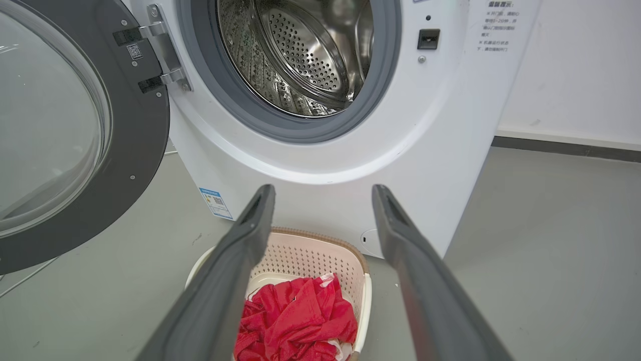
Prompt: please estimate depth for the metal hinge located at column 165, row 55
[millimeters]
Response: The camera depth at the metal hinge located at column 165, row 55 is 415 millimetres.

Prompt: Does point column 243, row 165 or the drum located at column 300, row 55 sit farther from the camera?
Response: Of the pair point column 243, row 165 and the drum located at column 300, row 55, the one farther out is the drum located at column 300, row 55.

Prompt: Would you say point column 548, row 143 lies more than 400 millimetres from where the camera is?
Response: Yep.

Prompt: Which is farther from the spot the photo was taken from, point column 516, row 56 or point column 320, row 202?
Response: When point column 516, row 56 and point column 320, row 202 are compared by camera distance, the farther is point column 320, row 202.

Prompt: Say whether point column 582, row 20 sits closer to the lens than point column 129, row 346 does.
Response: Nope.

Prompt: distance camera point column 554, row 165
[millimeters]
Response: The estimated depth of point column 554, row 165 from the camera is 790 millimetres.

Prompt: What is the Euclidean distance between point column 320, row 202 and the drum located at column 300, row 55? [millimeters]
Response: As the crow flies, point column 320, row 202 to the drum located at column 300, row 55 is 465 millimetres.

